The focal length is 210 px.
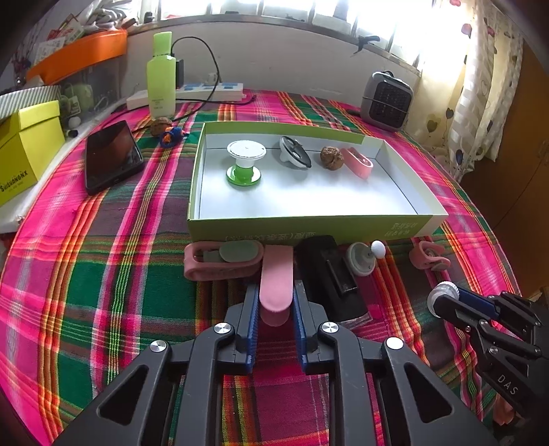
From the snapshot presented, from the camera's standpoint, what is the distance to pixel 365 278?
0.485 ft

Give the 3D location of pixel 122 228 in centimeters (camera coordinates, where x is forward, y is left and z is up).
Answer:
(14.2, 12.6, 0.4)

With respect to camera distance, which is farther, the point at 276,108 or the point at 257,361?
the point at 276,108

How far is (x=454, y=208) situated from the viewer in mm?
244

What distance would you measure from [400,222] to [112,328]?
0.747 feet

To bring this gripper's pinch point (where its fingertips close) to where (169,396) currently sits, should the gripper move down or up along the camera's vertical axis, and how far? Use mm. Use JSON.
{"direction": "down", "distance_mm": 21}

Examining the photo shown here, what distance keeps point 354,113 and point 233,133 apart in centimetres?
36.8

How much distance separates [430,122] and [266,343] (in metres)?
0.812

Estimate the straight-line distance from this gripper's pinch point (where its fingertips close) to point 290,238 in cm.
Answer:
3.4

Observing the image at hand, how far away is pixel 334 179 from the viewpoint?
22.0 cm

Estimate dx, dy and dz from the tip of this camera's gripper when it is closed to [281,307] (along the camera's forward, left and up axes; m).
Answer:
(-0.030, -0.004, -0.002)

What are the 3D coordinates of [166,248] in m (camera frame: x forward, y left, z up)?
(0.138, 0.077, -0.011)

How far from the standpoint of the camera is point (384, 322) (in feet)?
0.415

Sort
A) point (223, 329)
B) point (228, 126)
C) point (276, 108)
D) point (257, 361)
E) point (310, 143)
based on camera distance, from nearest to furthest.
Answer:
point (223, 329)
point (257, 361)
point (228, 126)
point (310, 143)
point (276, 108)

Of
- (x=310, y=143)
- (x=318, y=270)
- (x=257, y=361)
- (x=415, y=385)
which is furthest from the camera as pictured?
(x=310, y=143)

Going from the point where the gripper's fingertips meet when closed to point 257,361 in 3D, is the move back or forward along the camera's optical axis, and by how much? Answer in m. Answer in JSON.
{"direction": "back", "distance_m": 0.027}

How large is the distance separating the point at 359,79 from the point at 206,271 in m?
0.697

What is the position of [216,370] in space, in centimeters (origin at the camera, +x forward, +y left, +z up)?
(5.7, 1.9, -4.5)

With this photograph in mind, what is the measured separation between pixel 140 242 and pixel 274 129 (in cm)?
18.1

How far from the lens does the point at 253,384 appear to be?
0.309 ft

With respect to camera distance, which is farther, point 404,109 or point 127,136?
point 404,109

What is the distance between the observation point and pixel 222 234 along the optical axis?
122 mm

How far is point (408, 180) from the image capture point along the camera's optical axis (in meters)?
0.217

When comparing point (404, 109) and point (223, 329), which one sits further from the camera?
point (404, 109)

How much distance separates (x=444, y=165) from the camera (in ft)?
1.770

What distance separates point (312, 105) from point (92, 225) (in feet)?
1.504

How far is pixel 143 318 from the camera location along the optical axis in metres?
0.105
